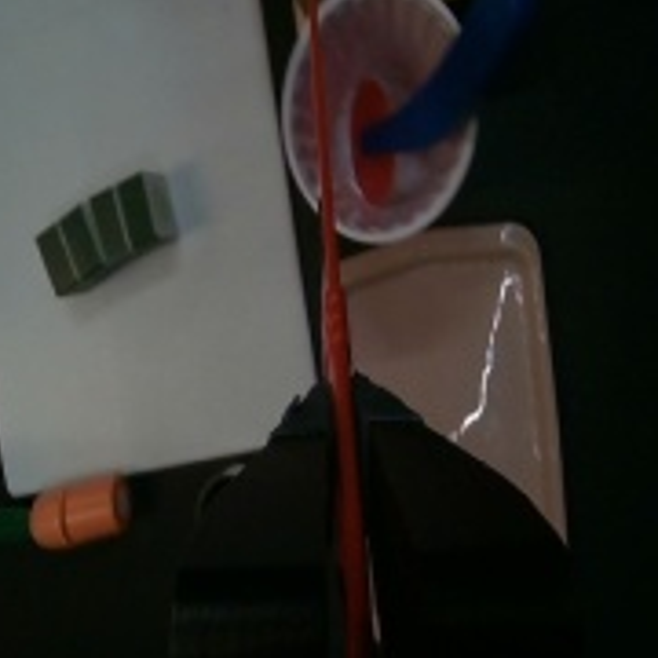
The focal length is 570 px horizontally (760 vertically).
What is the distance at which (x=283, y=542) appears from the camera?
78 millimetres

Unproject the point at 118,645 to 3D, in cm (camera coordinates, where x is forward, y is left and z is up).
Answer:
(43.9, 16.5, -18.6)

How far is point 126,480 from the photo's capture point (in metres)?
0.434

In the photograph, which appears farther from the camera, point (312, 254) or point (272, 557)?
point (312, 254)

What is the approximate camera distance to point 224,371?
42.4 centimetres

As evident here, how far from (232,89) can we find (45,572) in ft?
1.042

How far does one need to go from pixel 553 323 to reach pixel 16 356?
406 mm

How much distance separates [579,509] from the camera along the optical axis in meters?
0.400

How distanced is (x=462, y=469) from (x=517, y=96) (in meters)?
0.348

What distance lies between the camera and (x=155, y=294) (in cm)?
42.9

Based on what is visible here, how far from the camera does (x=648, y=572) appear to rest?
0.396 metres

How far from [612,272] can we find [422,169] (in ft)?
0.481

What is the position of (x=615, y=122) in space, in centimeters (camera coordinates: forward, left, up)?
(39.0, -19.3, 10.4)

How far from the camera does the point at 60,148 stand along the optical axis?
1.431 ft

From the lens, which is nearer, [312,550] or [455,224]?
[312,550]

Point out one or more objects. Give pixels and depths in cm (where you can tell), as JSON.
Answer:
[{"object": "blue knife", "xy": [484, 42]}, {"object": "pink tray", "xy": [462, 352], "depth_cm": 40.3}, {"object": "red knife", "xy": [341, 389], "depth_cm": 12.4}, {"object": "sushi roll", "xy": [115, 228], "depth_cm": 39.5}]

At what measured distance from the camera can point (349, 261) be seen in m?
0.408

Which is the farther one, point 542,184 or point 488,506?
point 542,184
